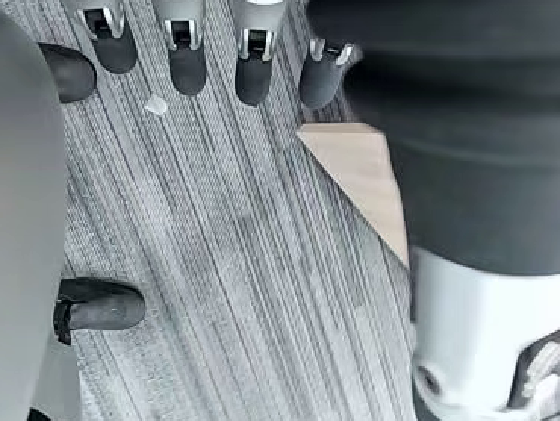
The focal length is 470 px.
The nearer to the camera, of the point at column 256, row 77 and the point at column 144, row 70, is the point at column 256, row 77.
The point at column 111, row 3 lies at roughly one hundred thirty-three millimetres from the camera.
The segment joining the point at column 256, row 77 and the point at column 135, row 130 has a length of four hundred sixty-nine millimetres.
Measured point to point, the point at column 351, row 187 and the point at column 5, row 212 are six hundred eighteen millimetres apart.
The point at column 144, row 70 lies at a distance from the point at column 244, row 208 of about two hundred thirty-two millimetres.
